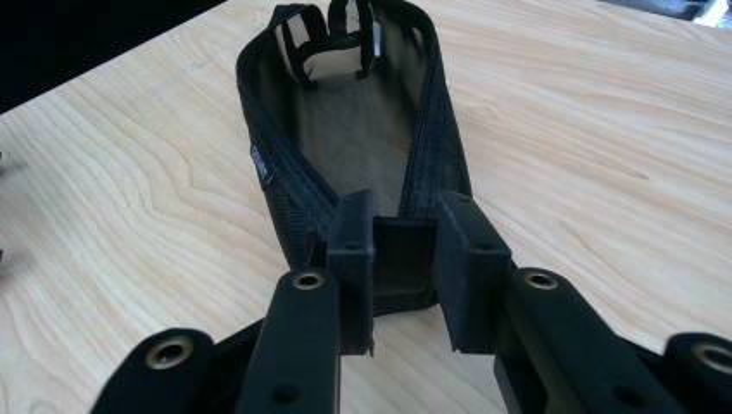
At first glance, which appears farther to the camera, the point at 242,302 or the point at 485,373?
the point at 242,302

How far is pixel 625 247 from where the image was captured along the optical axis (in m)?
0.186

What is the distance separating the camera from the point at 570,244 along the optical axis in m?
0.189

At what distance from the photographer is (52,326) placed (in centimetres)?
18.3

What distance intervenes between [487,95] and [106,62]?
13.07 inches

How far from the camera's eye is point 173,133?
0.873 feet

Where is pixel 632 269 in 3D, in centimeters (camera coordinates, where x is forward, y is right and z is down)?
(17.8, 12.9, 3.0)

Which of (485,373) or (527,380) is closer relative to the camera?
(527,380)

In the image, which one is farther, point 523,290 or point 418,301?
point 418,301

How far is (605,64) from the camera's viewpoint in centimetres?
27.8

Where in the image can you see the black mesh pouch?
(354,130)

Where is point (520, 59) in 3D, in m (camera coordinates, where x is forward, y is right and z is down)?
(0.290, 0.121, -0.116)

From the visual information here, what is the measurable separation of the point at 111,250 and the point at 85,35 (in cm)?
29.3

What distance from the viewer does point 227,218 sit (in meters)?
0.216

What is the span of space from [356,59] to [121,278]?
0.205 m

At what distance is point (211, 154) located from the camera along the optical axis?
0.250 metres

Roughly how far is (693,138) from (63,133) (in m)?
0.427

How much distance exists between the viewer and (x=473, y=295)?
77mm
